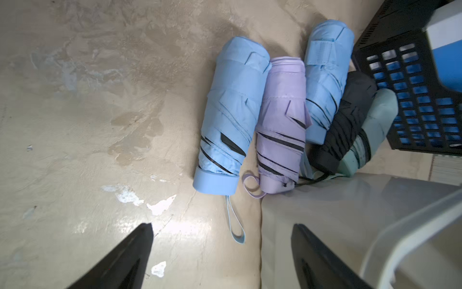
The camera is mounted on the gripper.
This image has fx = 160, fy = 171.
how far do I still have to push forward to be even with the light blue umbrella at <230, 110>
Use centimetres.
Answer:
9.4 centimetres
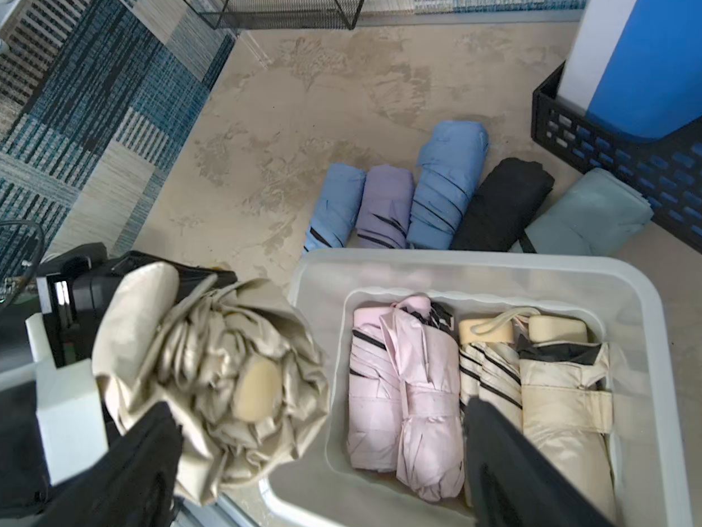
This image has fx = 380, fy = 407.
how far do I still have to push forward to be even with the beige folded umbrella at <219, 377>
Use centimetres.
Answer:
4.2 centimetres
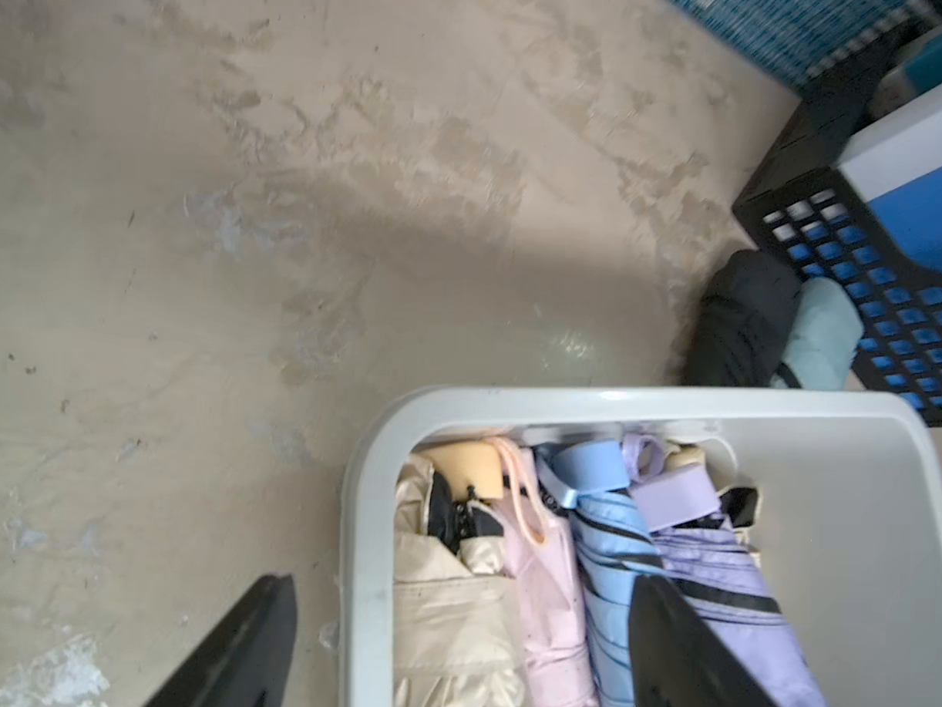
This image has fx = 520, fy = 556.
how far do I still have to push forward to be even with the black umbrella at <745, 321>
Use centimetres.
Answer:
27.0 centimetres
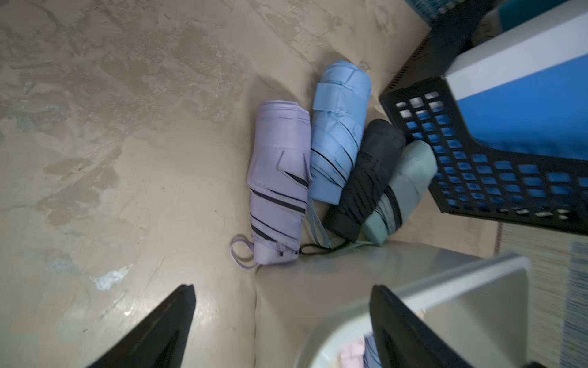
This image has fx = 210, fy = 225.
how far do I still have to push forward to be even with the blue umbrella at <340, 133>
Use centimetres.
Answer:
16.8 centimetres
